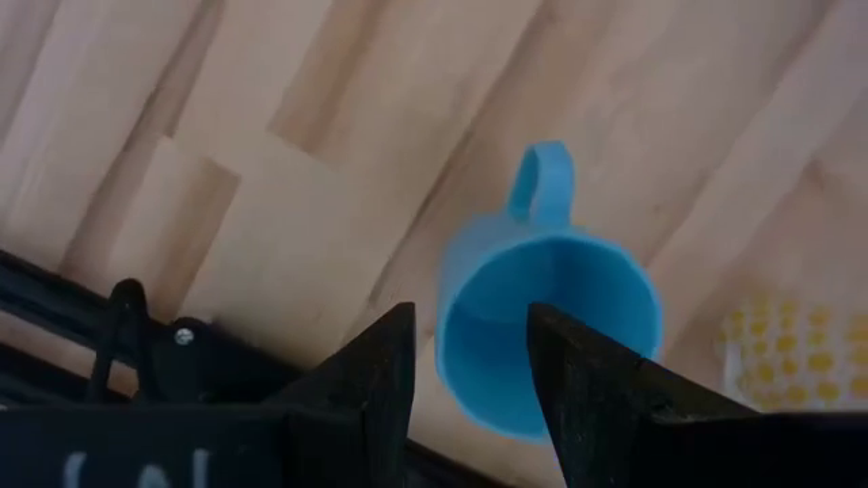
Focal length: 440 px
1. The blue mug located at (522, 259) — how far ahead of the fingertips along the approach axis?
about 13.6 cm
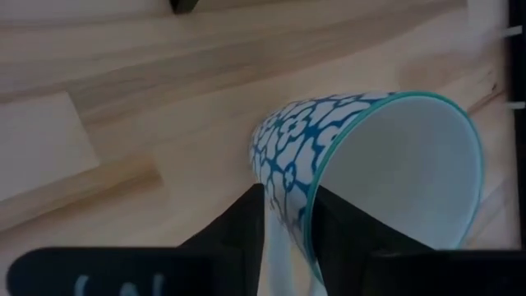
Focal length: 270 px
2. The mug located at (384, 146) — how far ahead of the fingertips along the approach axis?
about 3.3 cm
